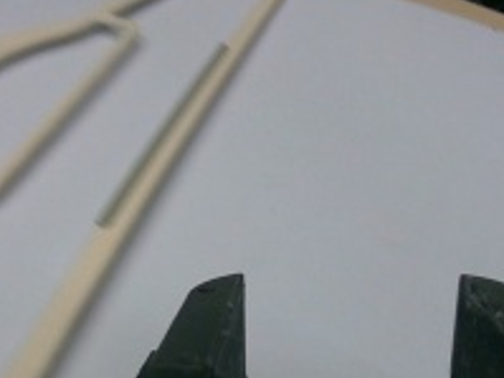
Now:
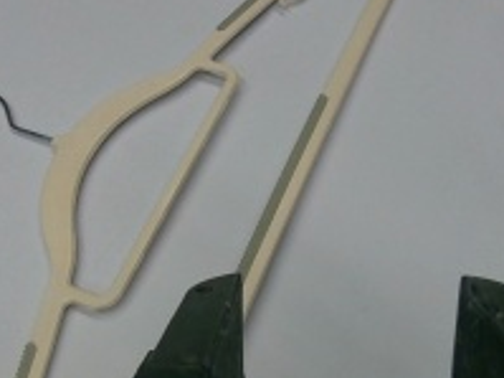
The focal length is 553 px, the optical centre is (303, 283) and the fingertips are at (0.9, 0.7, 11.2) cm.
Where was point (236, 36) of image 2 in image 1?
[138, 6]
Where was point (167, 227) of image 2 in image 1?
[54, 141]
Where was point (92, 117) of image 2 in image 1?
out of view
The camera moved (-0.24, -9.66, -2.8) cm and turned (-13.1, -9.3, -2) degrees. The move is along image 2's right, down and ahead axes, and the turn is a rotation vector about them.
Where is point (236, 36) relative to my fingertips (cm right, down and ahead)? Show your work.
Same point in image 1: (138, 6)
Lens distortion: small
Without the rotation = (138, 6) rotated by (13.1, 9.3, 2) degrees = (227, -167)
Disparity in y = -167 - 36 = -203 px
Pixels from centre = -167 - 283 = -450 px
Depth = (focal length * move down - pixels from centre * move ahead) / disparity = (553 * (-9.66) - (-450) * (-2.8)) / (-203) = (-5341.98 - 1260) / (-203) = -6601.98 / (-203) = 32.5 cm
Right of the camera = (x - centre x) * depth / focal length = (236 - 303) * 32.5 / 553 = -3.9 cm
Down from the camera = (y - centre y) * depth / focal length = (36 - 283) * 32.5 / 553 = -14.5 cm
From the fingertips = (right, down, depth) - fingertips = (-3.9, -14.5, 32.5) - (0.9, 0.7, 11.2) = (-4.8, -15.2, 21.3) cm
Is that point where the fingertips would close? no
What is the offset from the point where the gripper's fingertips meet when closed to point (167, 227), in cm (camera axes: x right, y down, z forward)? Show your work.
Same point in image 1: (54, 141)
Lens distortion: small
Without the rotation = (54, 141) rotated by (13.1, 9.3, 2) degrees = (146, 1)
Disparity in y = 1 - 227 = -226 px
Pixels from centre = 1 - 283 = -282 px
Depth = (focal length * move down - pixels from centre * move ahead) / disparity = (553 * (-9.66) - (-282) * (-2.8)) / (-226) = (-5341.98 - 789.6) / (-226) = -6131.58 / (-226) = 27.1 cm
Right of the camera = (x - centre x) * depth / focal length = (167 - 303) * 27.1 / 553 = -6.7 cm
Down from the camera = (y - centre y) * depth / focal length = (227 - 283) * 27.1 / 553 = -2.7 cm
From the fingertips = (right, down, depth) - fingertips = (-6.7, -2.7, 27.1) - (0.9, 0.7, 11.2) = (-7.6, -3.4, 15.9) cm
Is that point where the fingertips would close? no
